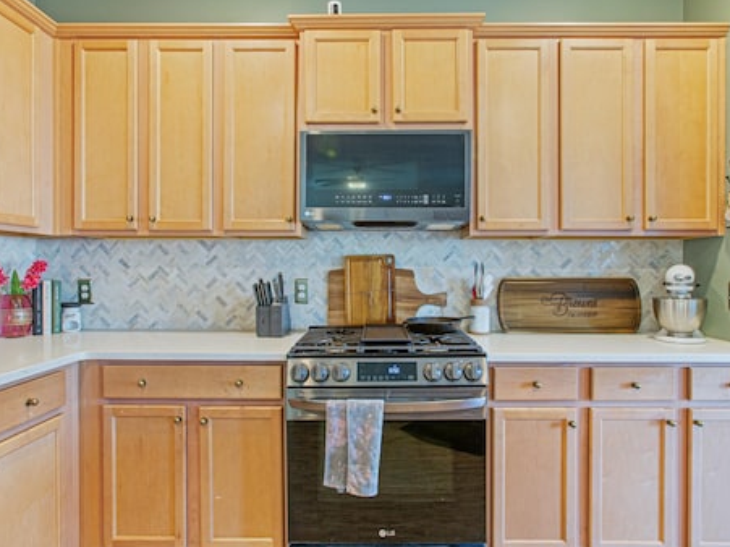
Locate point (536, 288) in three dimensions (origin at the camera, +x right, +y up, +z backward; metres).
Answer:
(0.94, -0.08, -2.69)

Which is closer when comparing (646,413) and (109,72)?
(646,413)

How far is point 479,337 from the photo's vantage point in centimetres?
254

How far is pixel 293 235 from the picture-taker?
2.51 meters

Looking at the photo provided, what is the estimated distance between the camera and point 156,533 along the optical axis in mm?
2193

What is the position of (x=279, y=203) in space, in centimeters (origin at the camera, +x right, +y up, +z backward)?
(-40, 34, -247)

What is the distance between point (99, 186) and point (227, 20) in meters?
1.10

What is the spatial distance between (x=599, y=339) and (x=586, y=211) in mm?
630

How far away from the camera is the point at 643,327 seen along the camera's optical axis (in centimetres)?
265

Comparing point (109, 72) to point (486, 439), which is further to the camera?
point (109, 72)

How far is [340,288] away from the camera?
2769 millimetres

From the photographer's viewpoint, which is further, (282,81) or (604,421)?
(282,81)

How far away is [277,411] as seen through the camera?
214 cm

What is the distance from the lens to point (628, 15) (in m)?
2.61

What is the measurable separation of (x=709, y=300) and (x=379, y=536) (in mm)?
1926

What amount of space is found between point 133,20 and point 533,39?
2.09 metres

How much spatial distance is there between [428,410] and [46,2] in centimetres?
290

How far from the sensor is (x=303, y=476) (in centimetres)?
205

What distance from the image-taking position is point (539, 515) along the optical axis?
2044 millimetres

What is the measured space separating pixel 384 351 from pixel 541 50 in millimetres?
1600

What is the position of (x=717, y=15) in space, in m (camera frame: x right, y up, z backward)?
(1.71, 1.25, -2.32)
